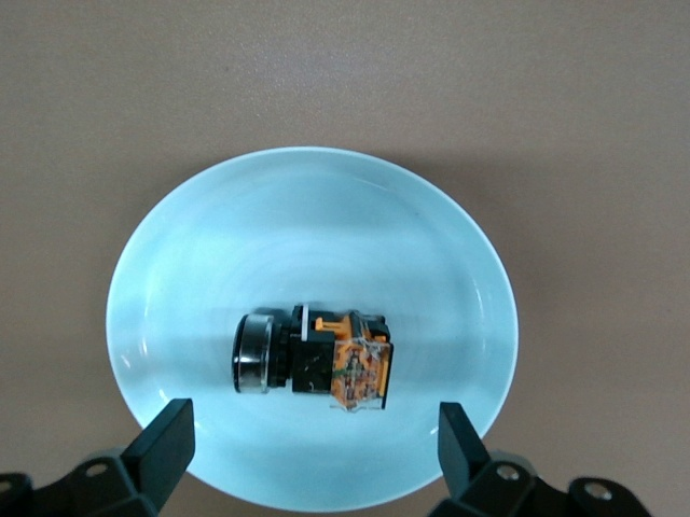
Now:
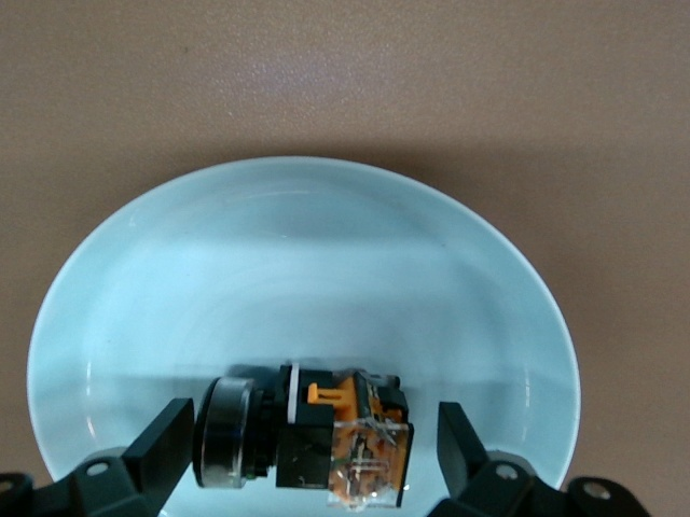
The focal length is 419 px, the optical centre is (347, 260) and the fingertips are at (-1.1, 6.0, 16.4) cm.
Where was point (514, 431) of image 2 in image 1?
[473, 359]
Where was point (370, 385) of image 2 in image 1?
[362, 321]
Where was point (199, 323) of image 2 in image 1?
[232, 275]
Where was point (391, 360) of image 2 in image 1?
[379, 304]
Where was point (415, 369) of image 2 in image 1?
[397, 312]
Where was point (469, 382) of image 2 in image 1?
[439, 323]
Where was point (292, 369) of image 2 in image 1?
[303, 308]
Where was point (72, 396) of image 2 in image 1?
[134, 330]
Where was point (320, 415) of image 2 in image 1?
[325, 337]
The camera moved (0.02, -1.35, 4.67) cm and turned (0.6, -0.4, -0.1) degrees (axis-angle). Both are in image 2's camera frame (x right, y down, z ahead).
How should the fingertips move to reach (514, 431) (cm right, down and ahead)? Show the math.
Same point in image 1: (473, 359)
Lens distortion: small
Without the rotation = (473, 359) rotated by (-0.6, 0.4, 0.1) degrees = (476, 364)
Disparity in y = 364 − 431 = -67 px
Pixels from centre = 364 − 260 = 104 px
Depth = (focal length × move down − pixels from centre × move ahead) ÷ disparity = (419 × (-1.35) − 104 × 4.67) ÷ (-67) = (-565.65 − 485.68) ÷ (-67) = -1051.33 ÷ (-67) = 15.7 cm
Right of the camera = (x − centre x) × depth ÷ focal length = (514 − 347) × 15.7 ÷ 419 = 6.3 cm
Down from the camera = (y − centre y) × depth ÷ focal length = (431 − 260) × 15.7 ÷ 419 = 6.4 cm
Offset = (right, down, depth) − fingertips = (6.3, 6.4, 15.7) − (-1.1, 6.0, 16.4) = (7.4, 0.4, -0.7) cm
Between the fingers? no
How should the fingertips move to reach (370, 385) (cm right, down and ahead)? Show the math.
Same point in image 1: (362, 321)
Lens distortion: small
Without the rotation = (362, 321) rotated by (-0.6, 0.4, 0.1) degrees = (365, 326)
Disparity in y = 326 − 385 = -59 px
Pixels from centre = 326 − 260 = 66 px
Depth = (focal length × move down − pixels from centre × move ahead) ÷ disparity = (419 × (-1.35) − 66 × 4.67) ÷ (-59) = (-565.65 − 308.22) ÷ (-59) = -873.87 ÷ (-59) = 14.8 cm
Right of the camera = (x − centre x) × depth ÷ focal length = (370 − 347) × 14.8 ÷ 419 = 0.8 cm
Down from the camera = (y − centre y) × depth ÷ focal length = (385 − 260) × 14.8 ÷ 419 = 4.4 cm
Offset = (right, down, depth) − fingertips = (0.8, 4.4, 14.8) − (-1.1, 6.0, 16.4) = (1.9, -1.6, -1.6) cm
Between the fingers? maybe
